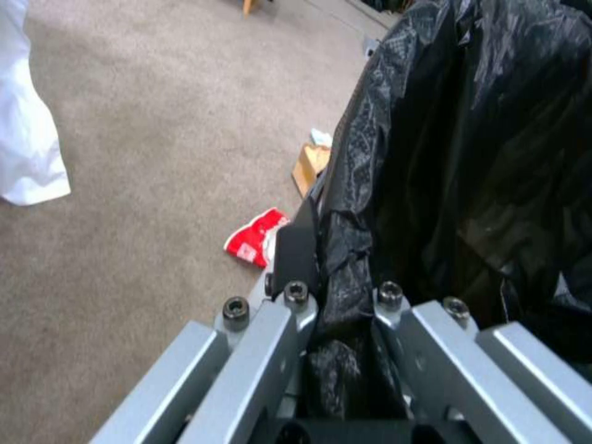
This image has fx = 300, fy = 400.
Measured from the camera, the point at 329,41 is 184.3 centimetres away.
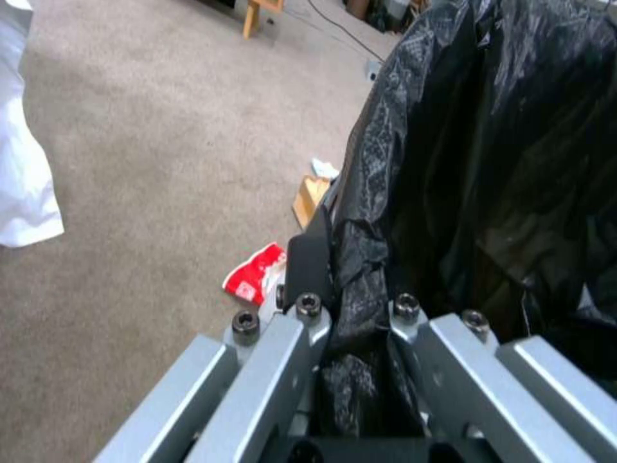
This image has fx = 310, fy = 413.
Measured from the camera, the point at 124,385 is 46.6 centimetres away.
